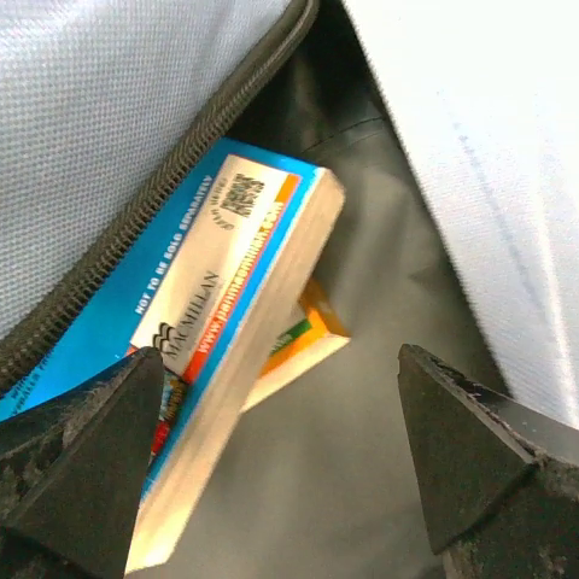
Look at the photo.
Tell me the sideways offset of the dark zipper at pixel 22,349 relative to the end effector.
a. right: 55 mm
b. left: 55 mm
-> b
